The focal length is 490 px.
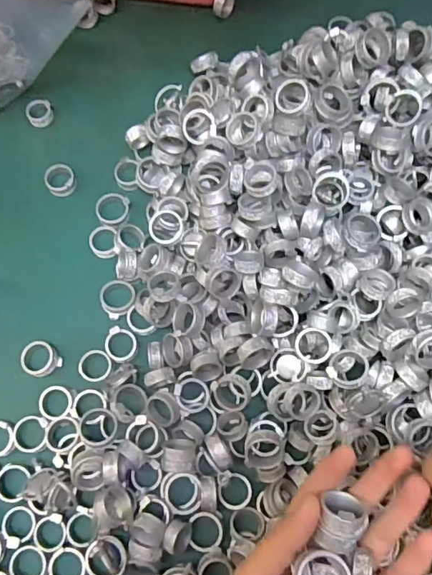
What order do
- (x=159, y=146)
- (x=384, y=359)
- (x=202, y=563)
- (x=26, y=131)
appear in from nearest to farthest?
(x=202, y=563) → (x=384, y=359) → (x=159, y=146) → (x=26, y=131)

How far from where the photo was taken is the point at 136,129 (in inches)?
16.15

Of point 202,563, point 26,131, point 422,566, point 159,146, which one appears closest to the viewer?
point 422,566

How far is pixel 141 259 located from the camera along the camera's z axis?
1.243ft

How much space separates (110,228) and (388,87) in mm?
242

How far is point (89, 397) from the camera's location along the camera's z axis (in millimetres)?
364

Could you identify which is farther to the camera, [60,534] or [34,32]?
[34,32]

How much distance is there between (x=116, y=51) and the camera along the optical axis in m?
0.47

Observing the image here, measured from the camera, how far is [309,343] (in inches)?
14.02

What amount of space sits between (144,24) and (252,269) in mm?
289

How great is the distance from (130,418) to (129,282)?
107 millimetres

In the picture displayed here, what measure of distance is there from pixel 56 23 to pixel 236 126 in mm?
223

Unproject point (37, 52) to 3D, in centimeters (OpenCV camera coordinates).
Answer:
(-16.5, -21.7, 45.7)

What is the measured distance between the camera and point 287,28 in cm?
48.0

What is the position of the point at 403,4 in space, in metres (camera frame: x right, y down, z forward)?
(0.182, -0.274, 0.492)

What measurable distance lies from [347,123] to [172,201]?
0.15m

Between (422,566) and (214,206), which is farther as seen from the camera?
(214,206)

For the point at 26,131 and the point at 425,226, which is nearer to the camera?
the point at 425,226

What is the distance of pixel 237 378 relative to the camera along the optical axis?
34.7cm

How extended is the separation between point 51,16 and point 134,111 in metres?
0.12

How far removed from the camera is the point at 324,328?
0.34m

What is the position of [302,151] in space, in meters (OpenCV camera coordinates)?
(0.067, -0.105, 0.387)

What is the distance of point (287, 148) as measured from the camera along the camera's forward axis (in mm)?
378
